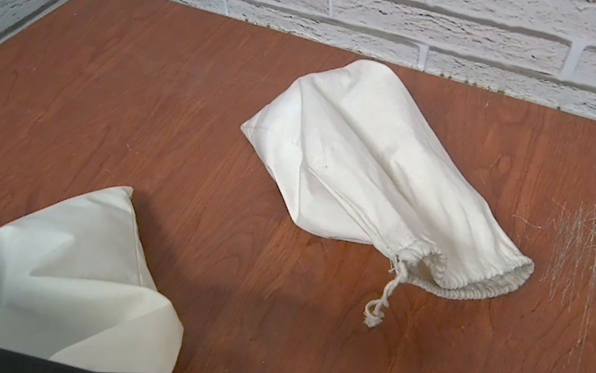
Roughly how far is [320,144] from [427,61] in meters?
0.269

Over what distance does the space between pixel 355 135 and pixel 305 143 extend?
0.145 ft

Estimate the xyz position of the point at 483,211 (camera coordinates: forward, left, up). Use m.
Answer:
(0.361, -0.159, -0.020)

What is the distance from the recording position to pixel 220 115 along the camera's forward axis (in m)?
0.559

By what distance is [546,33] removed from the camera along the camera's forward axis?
472mm

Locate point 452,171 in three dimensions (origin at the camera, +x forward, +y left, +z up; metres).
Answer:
(0.376, -0.137, 0.012)

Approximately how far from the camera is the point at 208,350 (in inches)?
14.26

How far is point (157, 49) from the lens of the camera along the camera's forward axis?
0.670m

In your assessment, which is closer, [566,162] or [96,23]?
[566,162]

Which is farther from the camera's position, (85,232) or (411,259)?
(85,232)

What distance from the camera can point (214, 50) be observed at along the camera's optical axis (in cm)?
65.5

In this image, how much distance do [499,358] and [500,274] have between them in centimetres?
6.5

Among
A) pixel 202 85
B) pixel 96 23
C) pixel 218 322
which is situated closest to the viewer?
pixel 218 322

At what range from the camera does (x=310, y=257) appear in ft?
1.341

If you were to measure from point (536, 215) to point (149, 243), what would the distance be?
37.7cm

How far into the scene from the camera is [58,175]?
51.7 centimetres

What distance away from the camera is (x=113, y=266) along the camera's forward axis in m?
0.383

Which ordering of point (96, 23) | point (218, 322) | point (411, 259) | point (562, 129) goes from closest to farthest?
1. point (411, 259)
2. point (218, 322)
3. point (562, 129)
4. point (96, 23)

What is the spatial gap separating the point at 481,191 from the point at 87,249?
1.197ft

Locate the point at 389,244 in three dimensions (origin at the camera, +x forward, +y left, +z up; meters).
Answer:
(0.279, -0.060, -0.035)

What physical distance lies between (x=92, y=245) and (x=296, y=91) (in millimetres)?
224

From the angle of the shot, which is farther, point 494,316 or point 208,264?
point 208,264

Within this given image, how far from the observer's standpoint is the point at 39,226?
1.269 feet
